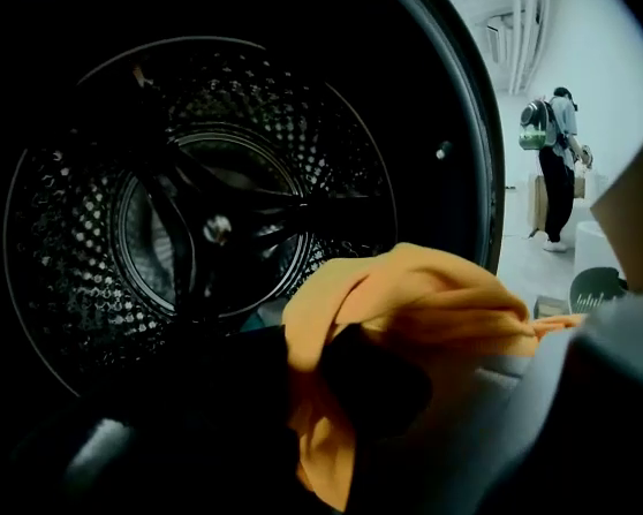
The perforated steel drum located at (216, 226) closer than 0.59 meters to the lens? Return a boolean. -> true
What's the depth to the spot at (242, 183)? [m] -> 0.39
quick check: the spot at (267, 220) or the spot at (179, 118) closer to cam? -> spot at (179, 118)
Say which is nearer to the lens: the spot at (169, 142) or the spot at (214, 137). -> spot at (169, 142)
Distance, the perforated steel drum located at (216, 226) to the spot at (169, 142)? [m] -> 0.24
